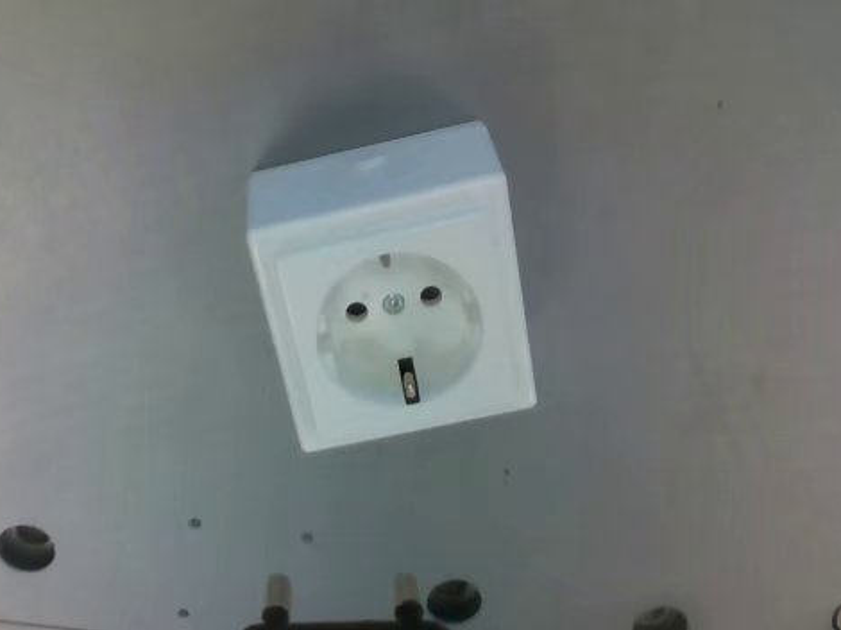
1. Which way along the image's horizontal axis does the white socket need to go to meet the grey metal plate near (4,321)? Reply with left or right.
Left
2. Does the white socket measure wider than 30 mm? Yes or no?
Yes
